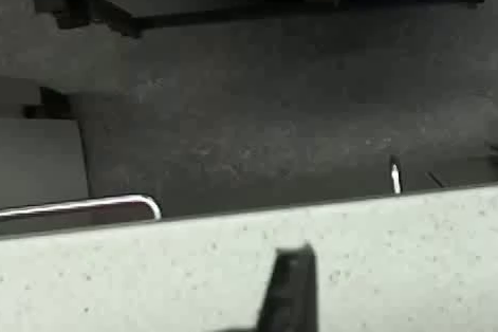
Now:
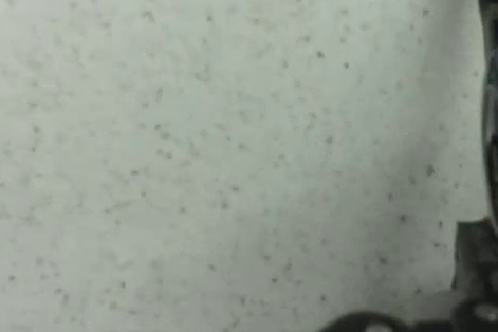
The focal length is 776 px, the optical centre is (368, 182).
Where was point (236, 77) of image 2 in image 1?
out of view
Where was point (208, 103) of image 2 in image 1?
out of view
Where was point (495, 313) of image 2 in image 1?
on the gripper
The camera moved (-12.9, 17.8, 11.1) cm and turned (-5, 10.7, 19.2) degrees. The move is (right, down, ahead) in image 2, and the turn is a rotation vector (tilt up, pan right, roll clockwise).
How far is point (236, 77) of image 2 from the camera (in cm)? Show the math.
In image 1: out of view, so can't triangulate
Depth by eye ≈ 21.9 cm
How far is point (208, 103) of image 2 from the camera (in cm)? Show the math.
In image 1: out of view, so can't triangulate
Depth by eye ≈ 21.9 cm
